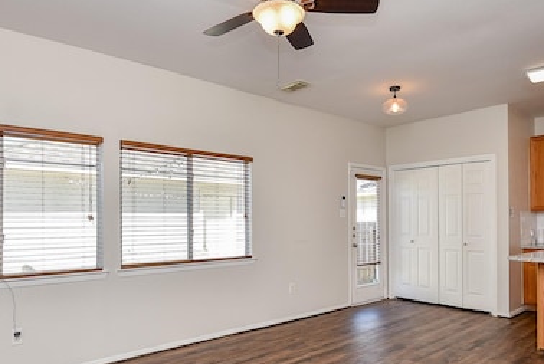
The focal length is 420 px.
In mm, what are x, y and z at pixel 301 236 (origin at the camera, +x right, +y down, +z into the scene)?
(399, 727, 5496)

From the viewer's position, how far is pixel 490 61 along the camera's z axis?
397 cm

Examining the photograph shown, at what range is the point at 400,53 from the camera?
386cm

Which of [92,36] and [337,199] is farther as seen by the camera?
[337,199]

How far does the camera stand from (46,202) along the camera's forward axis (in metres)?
3.70

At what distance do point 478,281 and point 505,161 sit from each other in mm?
1645

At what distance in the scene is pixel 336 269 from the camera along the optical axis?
5.87 m

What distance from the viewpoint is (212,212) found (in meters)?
4.73

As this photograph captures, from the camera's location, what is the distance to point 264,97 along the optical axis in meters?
5.27

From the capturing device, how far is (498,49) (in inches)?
146

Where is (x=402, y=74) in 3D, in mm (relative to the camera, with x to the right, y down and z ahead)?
(1350, -1099, 4367)

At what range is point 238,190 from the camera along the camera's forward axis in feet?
16.4

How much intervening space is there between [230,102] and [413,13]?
2390mm

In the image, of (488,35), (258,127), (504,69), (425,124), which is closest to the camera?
(488,35)

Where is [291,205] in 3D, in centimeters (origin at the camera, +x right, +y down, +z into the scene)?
(26, 31, 543)

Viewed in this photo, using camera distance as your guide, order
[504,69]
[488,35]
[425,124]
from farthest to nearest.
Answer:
[425,124], [504,69], [488,35]

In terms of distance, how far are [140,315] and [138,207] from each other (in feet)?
3.41

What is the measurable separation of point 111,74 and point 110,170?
896 mm

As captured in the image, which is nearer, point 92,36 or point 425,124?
point 92,36

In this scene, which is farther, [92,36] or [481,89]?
[481,89]

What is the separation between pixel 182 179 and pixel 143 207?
0.52m

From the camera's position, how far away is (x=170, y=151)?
4.42 m

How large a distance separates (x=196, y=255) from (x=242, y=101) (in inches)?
73.2
